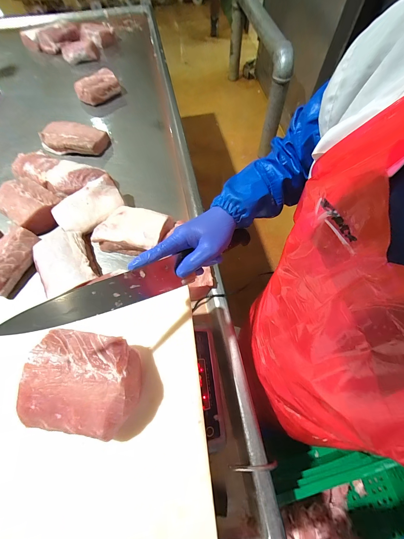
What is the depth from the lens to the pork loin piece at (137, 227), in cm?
64.4
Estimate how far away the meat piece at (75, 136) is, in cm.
82.6
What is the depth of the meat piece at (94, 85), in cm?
96.3
